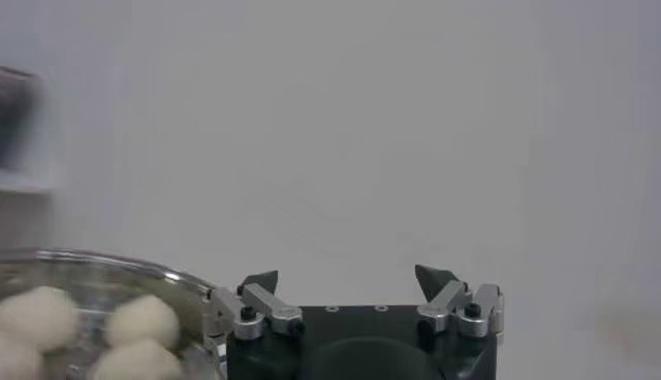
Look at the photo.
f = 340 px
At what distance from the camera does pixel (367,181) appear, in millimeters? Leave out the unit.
597
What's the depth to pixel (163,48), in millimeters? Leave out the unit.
796
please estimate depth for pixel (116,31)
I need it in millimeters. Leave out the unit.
851
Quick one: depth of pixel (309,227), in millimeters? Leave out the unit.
622
